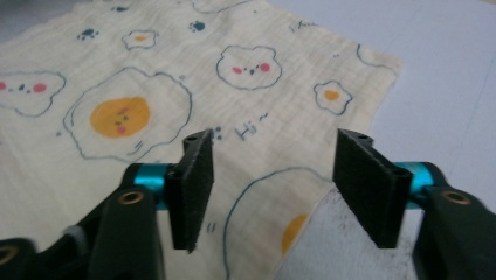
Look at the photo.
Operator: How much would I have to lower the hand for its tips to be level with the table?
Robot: about 3.4cm
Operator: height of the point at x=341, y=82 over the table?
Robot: about 0.0cm
